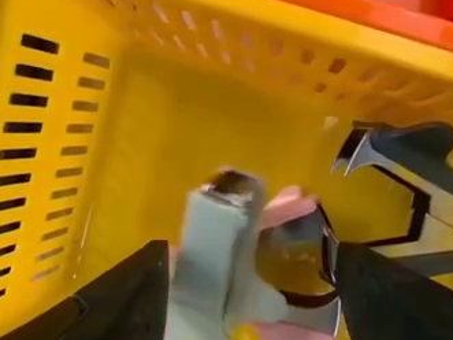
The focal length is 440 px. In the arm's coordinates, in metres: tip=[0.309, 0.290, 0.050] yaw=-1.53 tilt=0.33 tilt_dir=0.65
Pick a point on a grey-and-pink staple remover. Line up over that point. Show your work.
Grey-and-pink staple remover: pixel (240, 277)
Going straight down, the gripper lands at: (268, 256)
Error right in the image ≈ -0.006 m
Error up in the image ≈ -0.004 m
Image right, in the arm's axes = (cos(yaw), sin(yaw)) = (cos(-1.53), sin(-1.53)) = (0.041, -0.999)
Image up, in the arm's axes = (-sin(yaw), cos(yaw)) = (0.999, 0.041)
Move = error right * image right + error up * image up = -0.006 * (0.041, -0.999) + (-0.004) * (0.999, 0.041) = (-0.004, 0.006) m
Target = tip + move = (0.309, 0.290) + (-0.004, 0.006) = (0.305, 0.296) m
Distance to move = sqrt((-0.004)^2 + 0.006^2) = 0.007 m
Lined up already (within 0.02 m)? 0.007 < 0.02, so yes
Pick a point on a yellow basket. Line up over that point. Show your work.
Yellow basket: pixel (55, 147)
Going straight down, the gripper lands at: (268, 256)
Error right in the image ≈ -0.056 m
Error up in the image ≈ 0.030 m
Image right, in the arm's axes = (cos(yaw), sin(yaw)) = (cos(-1.53), sin(-1.53)) = (0.041, -0.999)
Image up, in the arm's axes = (-sin(yaw), cos(yaw)) = (0.999, 0.041)
Move = error right * image right + error up * image up = -0.056 * (0.041, -0.999) + 0.030 * (0.999, 0.041) = (0.028, 0.057) m
Target = tip + move = (0.309, 0.290) + (0.028, 0.057) = (0.337, 0.347) m
Distance to move = sqrt(0.028^2 + 0.057^2) = 0.064 m
Lined up already (within 0.02 m)? 0.064 >= 0.02, so no
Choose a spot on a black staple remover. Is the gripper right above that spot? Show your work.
Black staple remover: pixel (424, 195)
Going straight down, the gripper lands at: (268, 256)
Error right in the image ≈ 0.044 m
Error up in the image ≈ 0.017 m
Image right, in the arm's axes = (cos(yaw), sin(yaw)) = (cos(-1.53), sin(-1.53)) = (0.041, -0.999)
Image up, in the arm's axes = (-sin(yaw), cos(yaw)) = (0.999, 0.041)
Move = error right * image right + error up * image up = 0.044 * (0.041, -0.999) + 0.017 * (0.999, 0.041) = (0.019, -0.043) m
Target = tip + move = (0.309, 0.290) + (0.019, -0.043) = (0.328, 0.247) m
Distance to move = sqrt(0.019^2 + (-0.043)^2) = 0.047 m
Lined up (within 0.02 m)? 0.047 >= 0.02, so no
